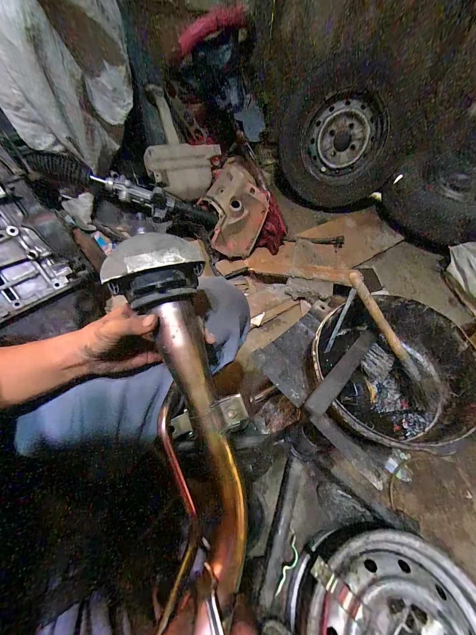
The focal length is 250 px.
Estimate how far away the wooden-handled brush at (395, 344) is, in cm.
33.7
